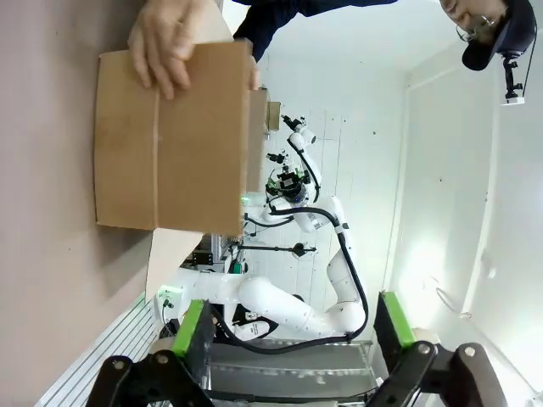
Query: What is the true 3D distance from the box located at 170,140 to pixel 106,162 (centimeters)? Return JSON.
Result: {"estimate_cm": 10.6}
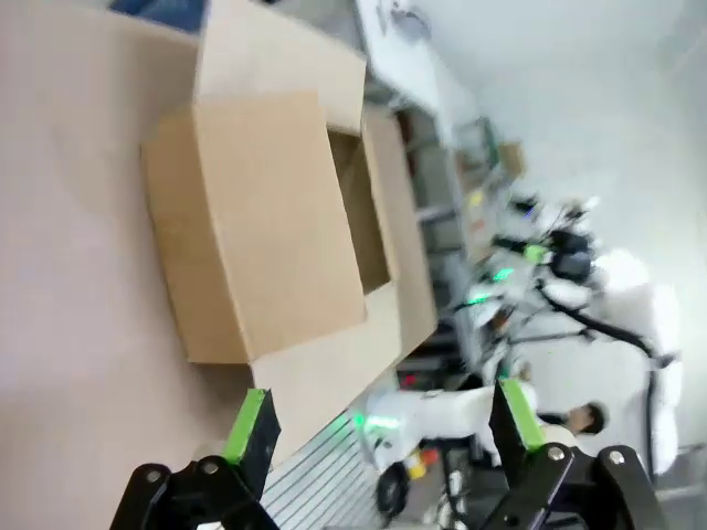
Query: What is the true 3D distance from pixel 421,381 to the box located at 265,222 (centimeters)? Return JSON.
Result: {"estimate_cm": 191.4}
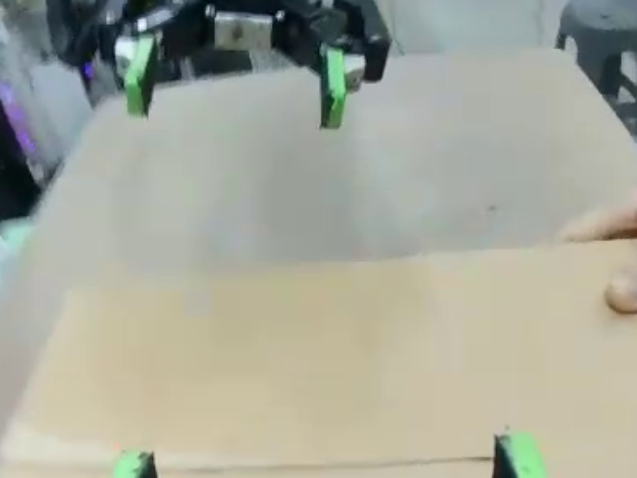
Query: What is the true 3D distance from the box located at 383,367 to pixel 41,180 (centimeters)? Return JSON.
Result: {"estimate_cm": 227.6}
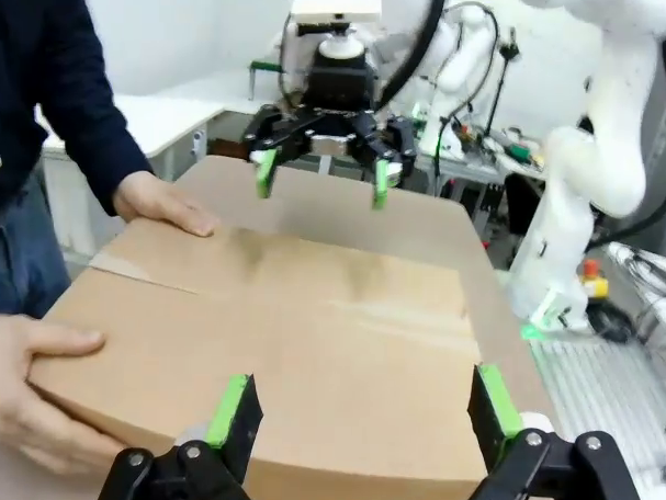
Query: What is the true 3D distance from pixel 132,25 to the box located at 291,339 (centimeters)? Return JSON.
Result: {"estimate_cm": 200.5}
